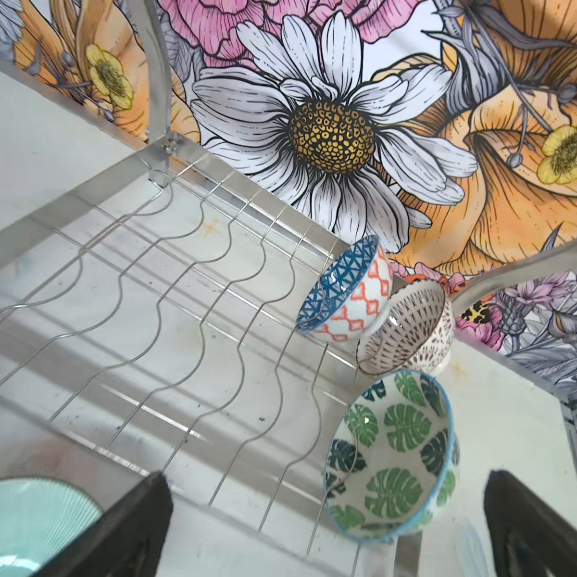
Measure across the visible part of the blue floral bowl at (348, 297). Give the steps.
Actual size ≈ 9.2 cm
Opposite edges: (320, 337), (383, 249)
Size in the image = √((383 − 320)² + (337 − 249)²) = 108 px
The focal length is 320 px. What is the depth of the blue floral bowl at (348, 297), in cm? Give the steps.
Distance = focal length × actual size / size in the image = 320 × 9.2 / 108 = 27.3 cm
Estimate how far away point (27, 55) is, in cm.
41.6
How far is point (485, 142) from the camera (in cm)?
34.5
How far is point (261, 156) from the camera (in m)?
0.424
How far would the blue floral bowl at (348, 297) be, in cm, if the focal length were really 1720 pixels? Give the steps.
Distance = focal length × actual size / size in the image = 1720 × 9.2 / 108 = 146.5 cm
